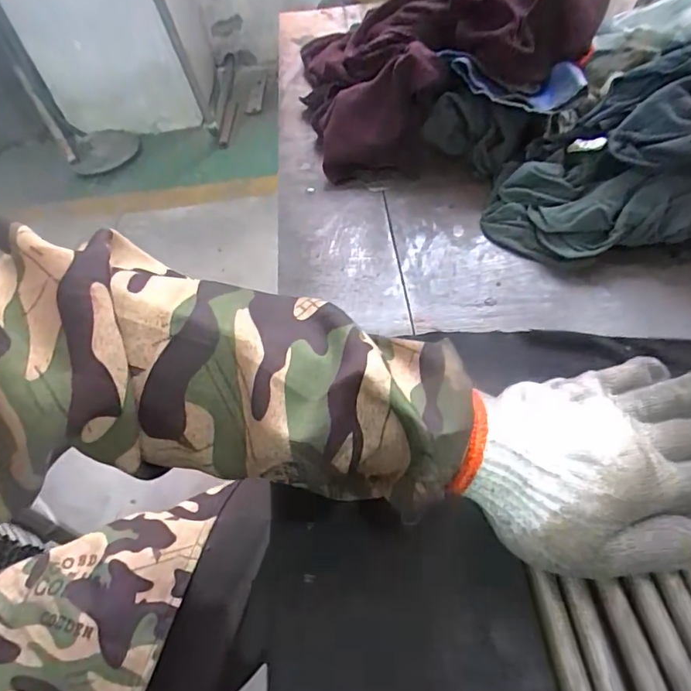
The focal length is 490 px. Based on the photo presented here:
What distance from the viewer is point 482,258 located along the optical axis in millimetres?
421

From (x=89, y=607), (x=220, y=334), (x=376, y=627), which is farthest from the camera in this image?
(x=89, y=607)

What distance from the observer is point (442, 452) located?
0.684 feet

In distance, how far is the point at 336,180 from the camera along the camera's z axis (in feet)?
1.658

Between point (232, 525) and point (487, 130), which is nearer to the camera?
point (232, 525)

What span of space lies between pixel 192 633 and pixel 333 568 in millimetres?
154

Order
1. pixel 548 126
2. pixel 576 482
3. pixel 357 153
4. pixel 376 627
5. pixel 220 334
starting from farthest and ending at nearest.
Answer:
pixel 357 153 > pixel 548 126 > pixel 376 627 > pixel 576 482 > pixel 220 334

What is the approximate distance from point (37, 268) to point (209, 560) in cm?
26.4

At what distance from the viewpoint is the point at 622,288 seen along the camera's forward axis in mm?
382

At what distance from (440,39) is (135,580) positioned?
57.9 centimetres

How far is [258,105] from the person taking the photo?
1.808 meters

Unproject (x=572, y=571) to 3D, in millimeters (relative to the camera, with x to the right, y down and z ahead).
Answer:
(110, 109, 233)

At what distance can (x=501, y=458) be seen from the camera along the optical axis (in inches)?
9.26

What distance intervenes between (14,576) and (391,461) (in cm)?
34.3

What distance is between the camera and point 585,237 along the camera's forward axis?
39.3cm

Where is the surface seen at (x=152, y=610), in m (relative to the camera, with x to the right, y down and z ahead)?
(-0.138, 0.189, 0.357)

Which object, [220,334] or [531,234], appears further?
[531,234]

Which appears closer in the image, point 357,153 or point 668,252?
point 668,252

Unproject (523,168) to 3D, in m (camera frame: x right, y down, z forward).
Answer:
(0.162, -0.162, 0.439)

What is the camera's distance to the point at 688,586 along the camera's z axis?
244 mm

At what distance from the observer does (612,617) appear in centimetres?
24.0

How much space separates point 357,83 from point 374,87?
2.1 centimetres

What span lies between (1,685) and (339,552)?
10.04 inches
